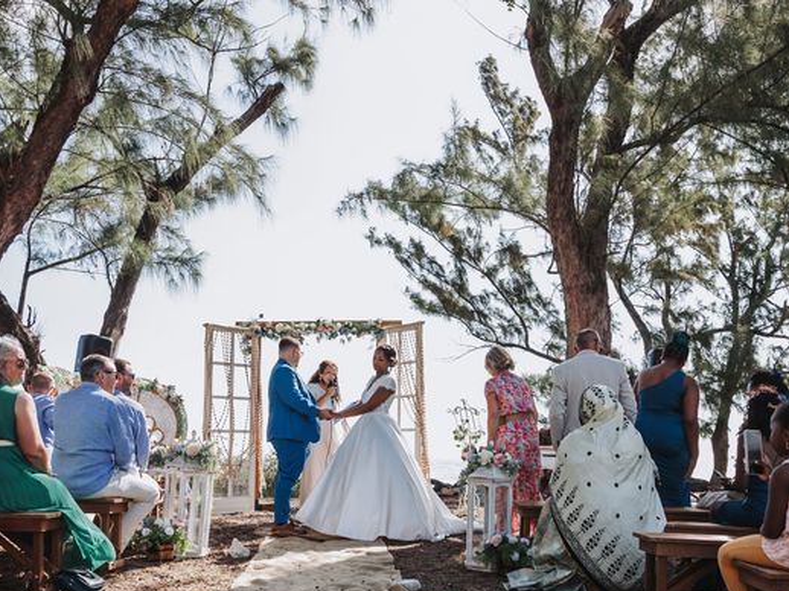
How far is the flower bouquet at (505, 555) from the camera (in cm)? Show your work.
Edge pixels: (479, 555), (530, 555)
Actual span ~ 31.3 cm
Apparent span = 530 - 479 = 51 px
Focal length ~ 870 px
Distance from the camera = focal length * actual span / apparent span = 870 * 31.3 / 51 = 533.9 cm
